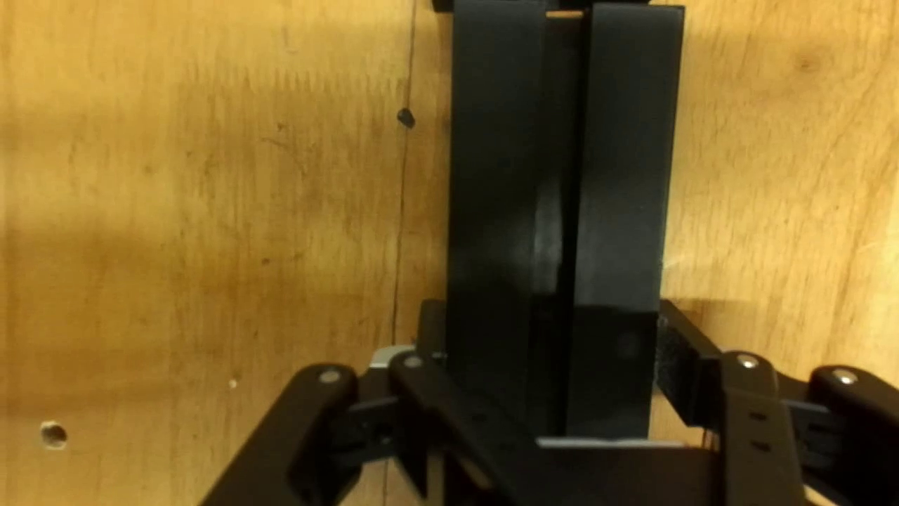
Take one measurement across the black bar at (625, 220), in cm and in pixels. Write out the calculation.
Actual size ≈ 2.5 cm
Edges: (579, 217), (664, 223)
Size in the image = √((664 - 579)² + (223 - 217)²) = 85 px
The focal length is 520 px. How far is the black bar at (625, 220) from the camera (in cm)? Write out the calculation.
Distance from the camera = focal length · actual size / size in the image = 520 · 2.5 / 85 = 15.3 cm
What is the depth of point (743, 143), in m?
0.16
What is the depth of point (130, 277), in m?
0.17
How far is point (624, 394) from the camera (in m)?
0.16
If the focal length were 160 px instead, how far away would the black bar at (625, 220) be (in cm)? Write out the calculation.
Distance from the camera = focal length · actual size / size in the image = 160 · 2.5 / 85 = 4.7 cm
